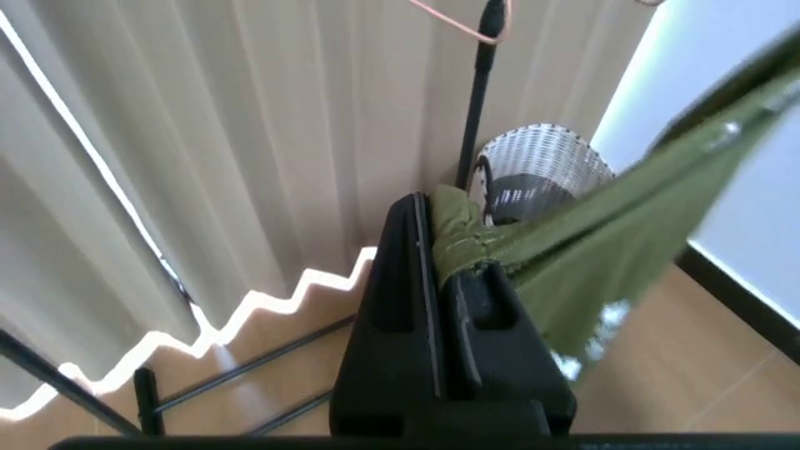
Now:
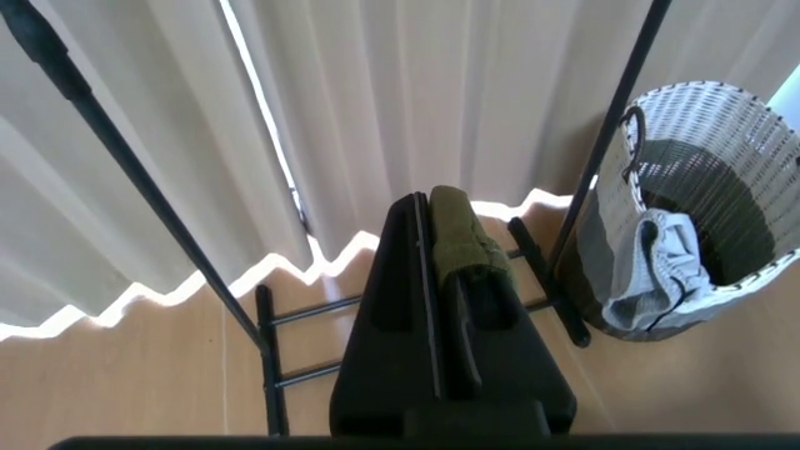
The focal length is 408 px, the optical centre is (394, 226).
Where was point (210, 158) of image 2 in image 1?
[56, 244]
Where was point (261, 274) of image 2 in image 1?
[142, 356]
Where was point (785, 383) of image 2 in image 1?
[639, 370]
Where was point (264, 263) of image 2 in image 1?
[143, 344]
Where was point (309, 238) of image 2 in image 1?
[193, 307]
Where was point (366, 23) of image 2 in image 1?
[219, 95]
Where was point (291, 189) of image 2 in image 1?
[160, 258]
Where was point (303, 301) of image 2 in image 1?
[193, 377]
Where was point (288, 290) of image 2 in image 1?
[175, 368]
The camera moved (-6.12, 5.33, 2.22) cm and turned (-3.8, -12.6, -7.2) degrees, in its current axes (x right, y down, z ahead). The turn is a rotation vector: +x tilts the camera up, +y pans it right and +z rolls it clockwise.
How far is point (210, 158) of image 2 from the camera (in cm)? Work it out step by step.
Same point in image 1: (56, 244)
Lens distortion: small
With the camera's turn undone = (56, 244) rotated by (3.8, 12.6, 7.2) degrees = (187, 185)
Shift in y = 185 - 158 = 27 px
Pixels from centre = 185 - 226 = -41 px
Depth = (focal length × move down - pixels from centre × move ahead) / shift = (408 × 5.33 - (-41) × 2.22) / 27 = (2174.64 - (-91.02)) / 27 = 2265.66 / 27 = 83.9 cm
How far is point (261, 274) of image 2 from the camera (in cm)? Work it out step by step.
Same point in image 1: (142, 356)
Lens distortion: small
With the camera's turn undone = (142, 356) rotated by (3.8, 12.6, 7.2) degrees = (245, 292)
Shift in y = 292 - 274 = 18 px
Pixels from centre = 292 - 226 = 66 px
Depth = (focal length × move down - pixels from centre × move ahead) / shift = (408 × 5.33 - 66 × 2.22) / 18 = (2174.64 - 146.52) / 18 = 2028.12 / 18 = 112.7 cm
